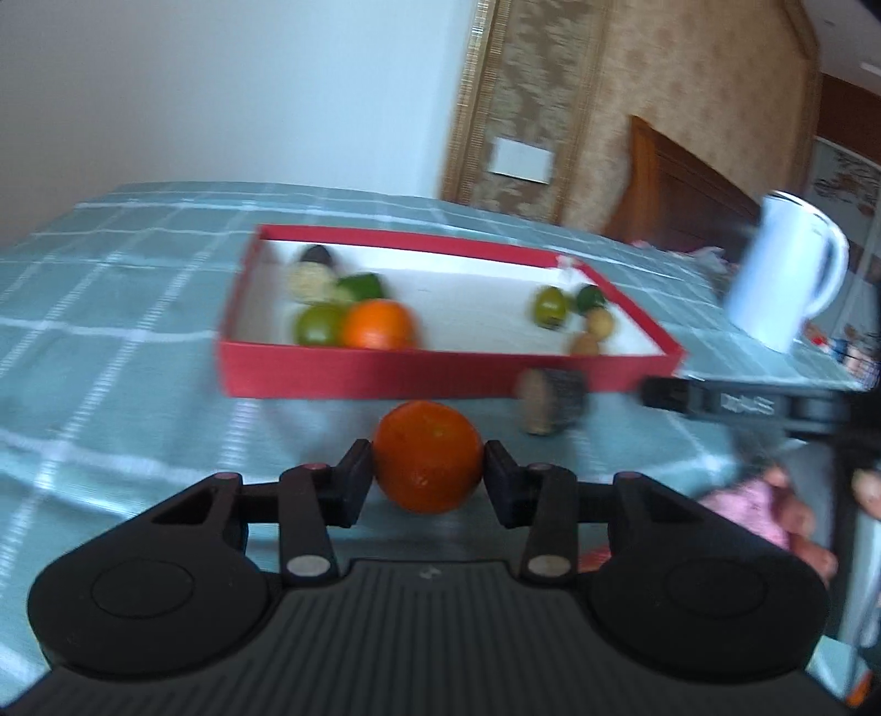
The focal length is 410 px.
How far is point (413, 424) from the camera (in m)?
0.14
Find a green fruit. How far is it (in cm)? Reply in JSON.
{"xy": [549, 307], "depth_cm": 31.2}
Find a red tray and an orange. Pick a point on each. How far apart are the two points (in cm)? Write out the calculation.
Red tray: pixel (454, 282), depth ≈ 36.3 cm
Orange: pixel (427, 446), depth ≈ 13.2 cm
Offset across the image ≈ 9.4 cm
Depth offset = 36.3 - 13.2 = 23.1 cm
Straight-line distance = √(offset across the image² + depth offset²) = √(9.4² + 23.1²) = 24.9 cm
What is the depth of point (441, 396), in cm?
22.0
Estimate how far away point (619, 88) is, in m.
0.97
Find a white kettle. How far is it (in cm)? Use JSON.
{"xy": [775, 292], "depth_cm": 44.0}
